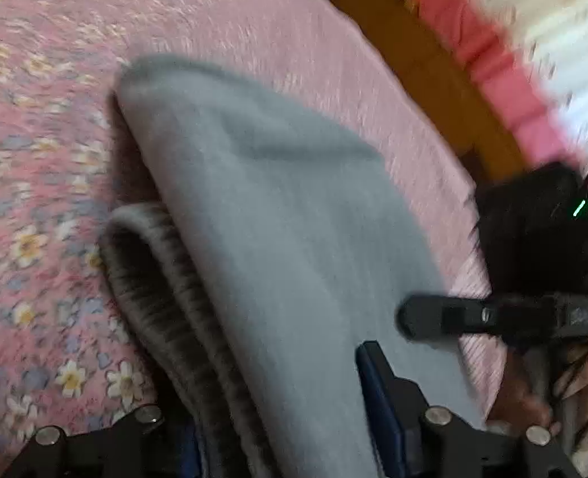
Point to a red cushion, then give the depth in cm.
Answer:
(451, 24), 173.8 cm

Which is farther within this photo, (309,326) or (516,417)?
(516,417)

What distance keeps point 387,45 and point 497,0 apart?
2.726 feet

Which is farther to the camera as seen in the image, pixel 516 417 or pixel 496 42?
pixel 496 42

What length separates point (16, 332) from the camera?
74mm

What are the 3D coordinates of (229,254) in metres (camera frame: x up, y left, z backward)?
(-0.004, 0.018, -0.095)

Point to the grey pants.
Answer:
[280,235]

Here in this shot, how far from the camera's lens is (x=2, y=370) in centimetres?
6.6

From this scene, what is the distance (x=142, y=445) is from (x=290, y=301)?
57 mm

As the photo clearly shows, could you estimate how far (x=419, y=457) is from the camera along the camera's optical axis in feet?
0.23

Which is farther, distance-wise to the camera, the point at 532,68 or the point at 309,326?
the point at 532,68

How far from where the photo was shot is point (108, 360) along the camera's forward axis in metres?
0.09

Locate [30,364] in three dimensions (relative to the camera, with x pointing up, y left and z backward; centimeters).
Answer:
(-3.4, 7.4, -7.3)

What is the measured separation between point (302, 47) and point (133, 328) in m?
0.41

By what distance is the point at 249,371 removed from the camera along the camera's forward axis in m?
0.09

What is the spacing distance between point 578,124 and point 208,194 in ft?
6.83

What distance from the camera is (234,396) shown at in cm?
8.8

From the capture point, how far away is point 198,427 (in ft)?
0.28

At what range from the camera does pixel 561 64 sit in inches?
53.50
